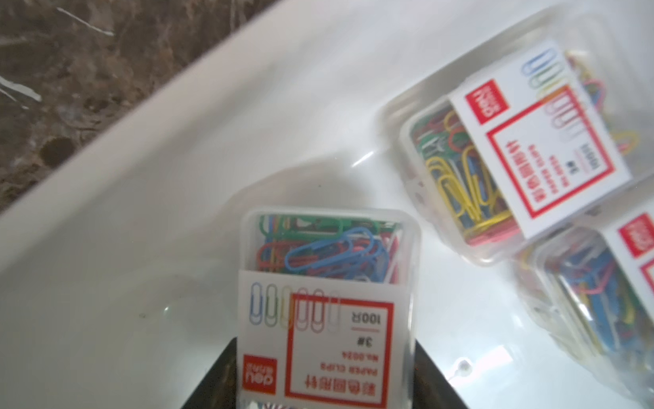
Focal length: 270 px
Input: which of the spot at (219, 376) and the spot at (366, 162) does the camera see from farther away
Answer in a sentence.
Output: That's the spot at (366, 162).
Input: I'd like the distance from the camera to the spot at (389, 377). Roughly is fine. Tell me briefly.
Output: 3 inches, roughly.
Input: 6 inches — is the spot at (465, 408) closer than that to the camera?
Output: yes
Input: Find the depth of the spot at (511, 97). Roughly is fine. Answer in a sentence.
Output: It's roughly 3 inches from the lens.
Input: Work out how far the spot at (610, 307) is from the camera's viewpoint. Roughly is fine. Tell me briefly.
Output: Maybe 3 inches.
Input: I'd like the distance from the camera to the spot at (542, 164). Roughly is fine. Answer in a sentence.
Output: It's about 3 inches away.
